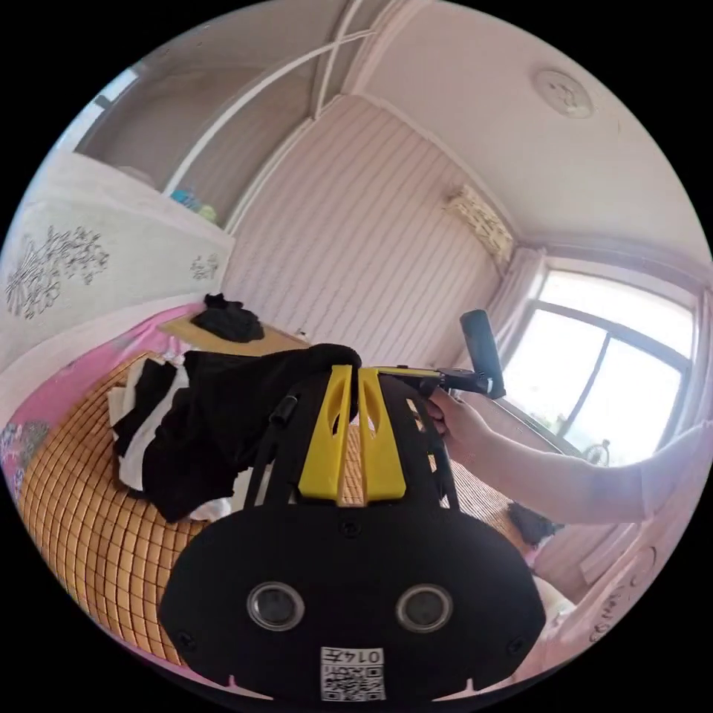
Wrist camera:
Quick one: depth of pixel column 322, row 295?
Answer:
148 cm
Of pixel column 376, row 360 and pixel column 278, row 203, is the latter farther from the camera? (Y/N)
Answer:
N
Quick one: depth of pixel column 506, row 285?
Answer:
184 cm
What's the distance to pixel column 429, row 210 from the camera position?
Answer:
141 cm
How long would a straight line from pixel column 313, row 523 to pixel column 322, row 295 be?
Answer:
156 cm
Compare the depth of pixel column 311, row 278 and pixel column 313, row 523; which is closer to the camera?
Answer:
pixel column 313, row 523
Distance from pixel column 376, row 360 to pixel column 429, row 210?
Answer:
139 cm
